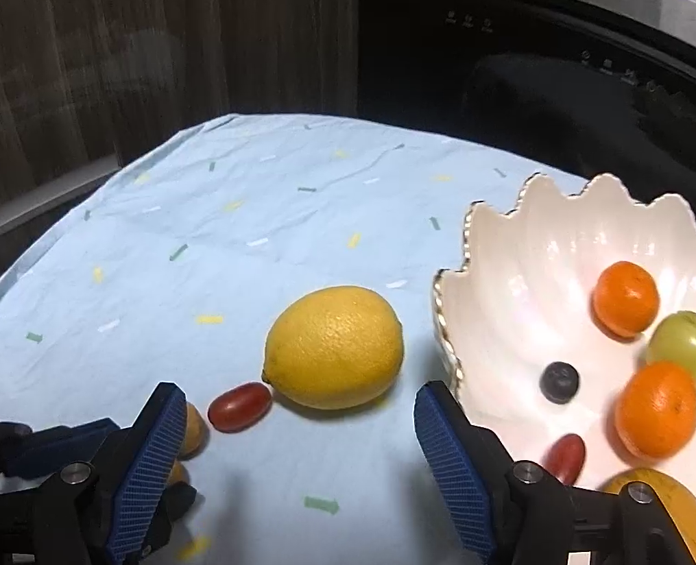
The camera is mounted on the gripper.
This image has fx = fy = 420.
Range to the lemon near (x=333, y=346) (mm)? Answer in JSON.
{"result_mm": 165}
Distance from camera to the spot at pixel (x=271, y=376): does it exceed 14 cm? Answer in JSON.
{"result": true}
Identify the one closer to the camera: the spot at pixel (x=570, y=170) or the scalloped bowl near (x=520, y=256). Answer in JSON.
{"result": "scalloped bowl near (x=520, y=256)"}
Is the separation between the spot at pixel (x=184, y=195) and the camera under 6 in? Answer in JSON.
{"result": false}
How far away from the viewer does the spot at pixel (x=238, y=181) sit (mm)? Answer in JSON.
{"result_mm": 326}
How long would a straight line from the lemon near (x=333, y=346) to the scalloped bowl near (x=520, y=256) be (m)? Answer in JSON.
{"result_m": 0.121}
